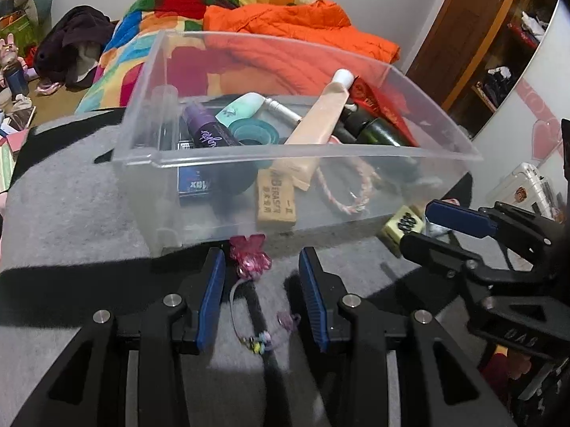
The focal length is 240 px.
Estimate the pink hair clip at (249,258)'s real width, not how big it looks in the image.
The pink hair clip at (249,258): about 0.7 inches.

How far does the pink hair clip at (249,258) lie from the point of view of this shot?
The camera is 5.2 inches from the pink hair clip at (249,258).

